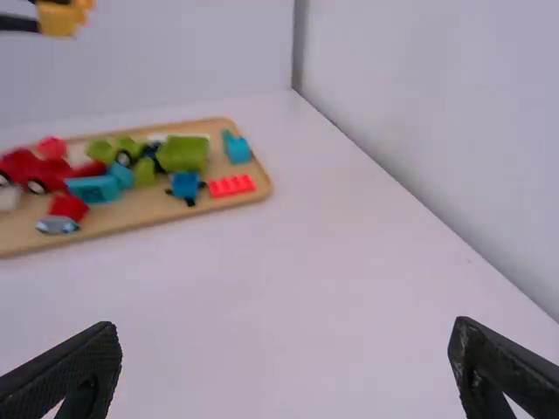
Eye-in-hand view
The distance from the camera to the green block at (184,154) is 0.52 m.
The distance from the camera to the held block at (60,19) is 0.27 m.
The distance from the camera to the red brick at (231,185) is 0.50 m.
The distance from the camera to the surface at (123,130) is 0.64 m.
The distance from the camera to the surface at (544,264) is 0.38 m.
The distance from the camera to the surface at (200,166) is 0.50 m.
